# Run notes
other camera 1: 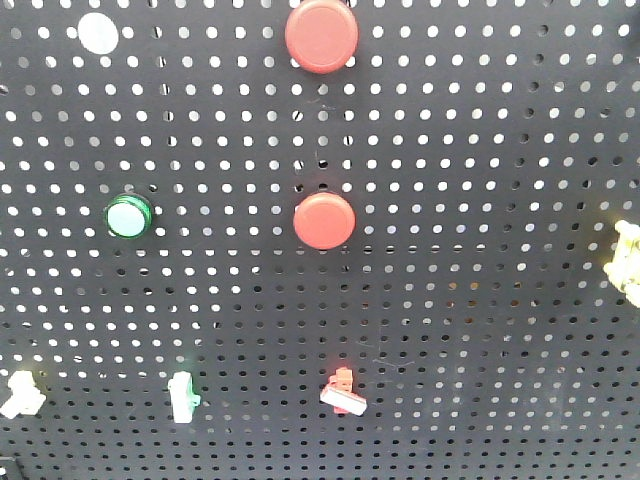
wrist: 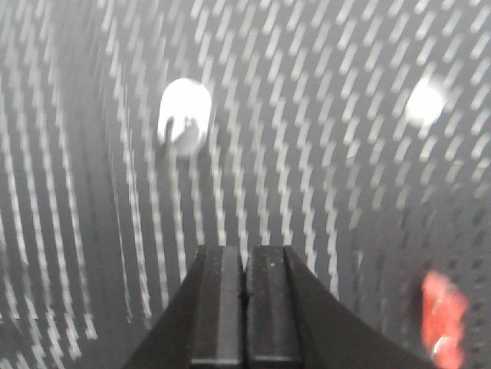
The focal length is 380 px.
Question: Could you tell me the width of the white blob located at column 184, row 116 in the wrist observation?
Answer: roughly 0.037 meters

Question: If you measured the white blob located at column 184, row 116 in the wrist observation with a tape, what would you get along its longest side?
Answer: Roughly 0.056 meters at its longest.

